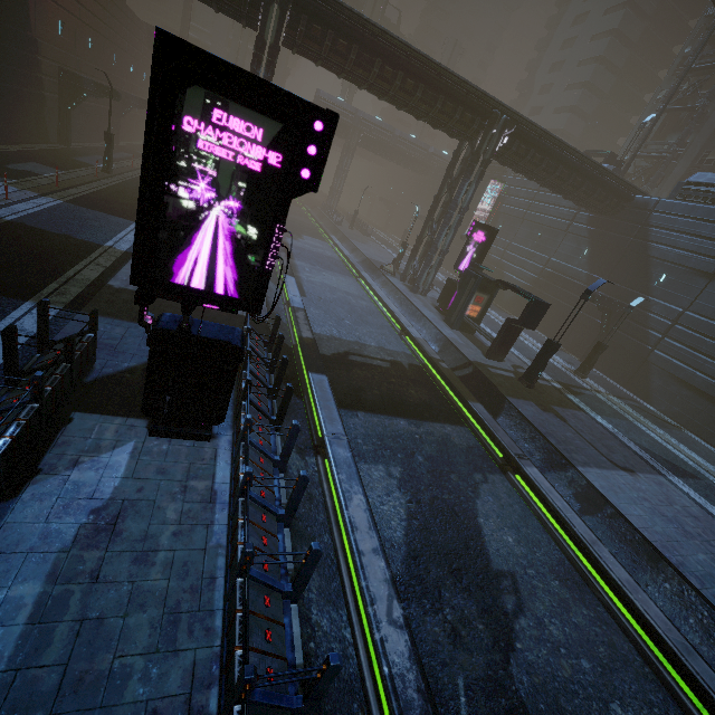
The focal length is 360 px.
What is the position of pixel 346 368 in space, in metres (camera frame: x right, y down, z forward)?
(-0.43, 0.43, 14.53)

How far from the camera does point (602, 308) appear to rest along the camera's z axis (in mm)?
24812

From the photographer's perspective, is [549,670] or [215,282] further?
[549,670]

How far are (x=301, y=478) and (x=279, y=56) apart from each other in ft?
266

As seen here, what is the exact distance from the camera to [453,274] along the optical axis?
45344 mm

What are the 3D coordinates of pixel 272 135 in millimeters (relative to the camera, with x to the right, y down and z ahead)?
(-1185, -3075, 4957)

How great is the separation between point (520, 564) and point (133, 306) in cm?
1257

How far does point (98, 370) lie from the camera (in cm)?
772

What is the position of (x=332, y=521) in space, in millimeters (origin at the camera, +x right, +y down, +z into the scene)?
(-537, 3498, 7641)

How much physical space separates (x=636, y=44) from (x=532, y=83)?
1430 cm

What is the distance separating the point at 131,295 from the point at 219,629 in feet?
32.5

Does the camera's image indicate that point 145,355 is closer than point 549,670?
No

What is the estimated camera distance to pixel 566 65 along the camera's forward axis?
53.3 m

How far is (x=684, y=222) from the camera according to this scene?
23.2 meters

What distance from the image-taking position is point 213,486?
6.28 metres

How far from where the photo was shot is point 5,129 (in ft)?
68.4

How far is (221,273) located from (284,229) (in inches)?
48.0

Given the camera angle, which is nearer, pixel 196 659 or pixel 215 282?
pixel 196 659

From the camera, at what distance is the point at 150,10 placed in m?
57.6

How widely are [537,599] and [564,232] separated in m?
32.0

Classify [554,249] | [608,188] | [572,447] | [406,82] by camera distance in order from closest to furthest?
1. [572,447]
2. [406,82]
3. [608,188]
4. [554,249]

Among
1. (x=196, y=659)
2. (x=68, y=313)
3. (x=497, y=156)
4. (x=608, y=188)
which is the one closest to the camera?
(x=196, y=659)

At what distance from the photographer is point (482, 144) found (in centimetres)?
2231
